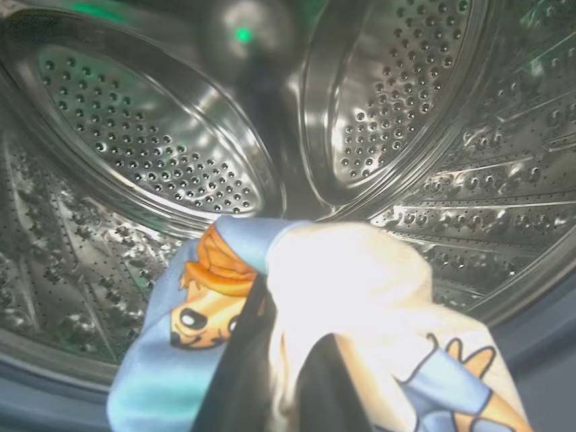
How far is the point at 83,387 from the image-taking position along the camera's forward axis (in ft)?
0.562

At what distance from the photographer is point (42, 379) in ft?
0.532

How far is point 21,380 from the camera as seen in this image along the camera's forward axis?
0.155 meters

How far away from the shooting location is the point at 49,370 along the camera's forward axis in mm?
168

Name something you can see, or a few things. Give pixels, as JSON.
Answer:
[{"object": "clothes", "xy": [344, 277]}, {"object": "drum", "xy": [142, 143]}]

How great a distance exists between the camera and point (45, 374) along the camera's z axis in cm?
16.5
